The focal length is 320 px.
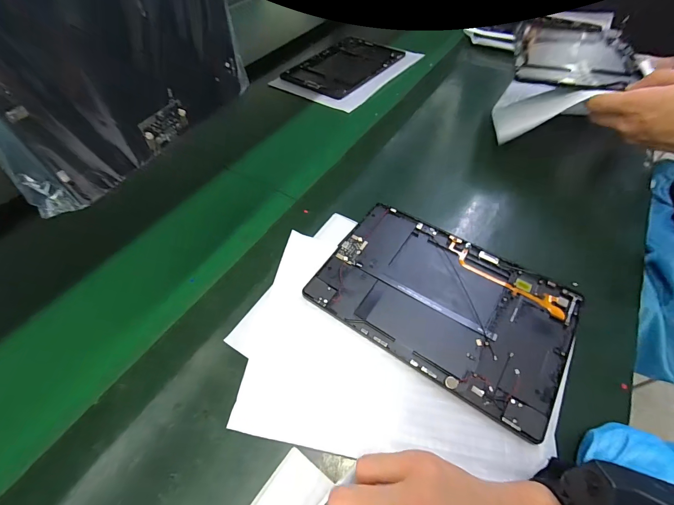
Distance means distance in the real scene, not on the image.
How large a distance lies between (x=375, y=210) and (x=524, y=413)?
24.8 cm

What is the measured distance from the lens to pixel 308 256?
34.8 centimetres

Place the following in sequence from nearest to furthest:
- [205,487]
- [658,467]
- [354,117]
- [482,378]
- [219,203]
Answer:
[658,467], [205,487], [482,378], [219,203], [354,117]

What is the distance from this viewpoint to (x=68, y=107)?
0.581ft

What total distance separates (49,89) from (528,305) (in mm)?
393

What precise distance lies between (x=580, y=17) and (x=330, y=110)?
0.634 metres

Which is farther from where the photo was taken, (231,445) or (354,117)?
(354,117)

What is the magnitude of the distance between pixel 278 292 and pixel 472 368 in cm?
19.5

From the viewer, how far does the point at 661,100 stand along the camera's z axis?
33.4cm

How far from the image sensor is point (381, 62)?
26.89 inches

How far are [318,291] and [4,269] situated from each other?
49.0 centimetres

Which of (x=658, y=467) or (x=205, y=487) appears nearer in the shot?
(x=658, y=467)

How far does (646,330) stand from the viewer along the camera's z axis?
0.512 metres

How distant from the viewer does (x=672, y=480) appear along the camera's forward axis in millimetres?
196

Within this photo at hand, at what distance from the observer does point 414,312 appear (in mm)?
319

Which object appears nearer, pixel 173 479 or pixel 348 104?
pixel 173 479

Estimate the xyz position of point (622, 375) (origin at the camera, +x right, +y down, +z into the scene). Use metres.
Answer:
(0.262, 0.113, 0.296)

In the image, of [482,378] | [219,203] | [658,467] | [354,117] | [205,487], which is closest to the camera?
[658,467]

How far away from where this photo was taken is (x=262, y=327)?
313 mm

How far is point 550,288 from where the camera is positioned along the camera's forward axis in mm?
324

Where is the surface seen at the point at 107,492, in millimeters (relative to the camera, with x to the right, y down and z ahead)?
(-173, 181, 242)

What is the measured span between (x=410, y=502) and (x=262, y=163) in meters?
0.425

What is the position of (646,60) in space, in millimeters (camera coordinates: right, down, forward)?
(422, -262, 439)
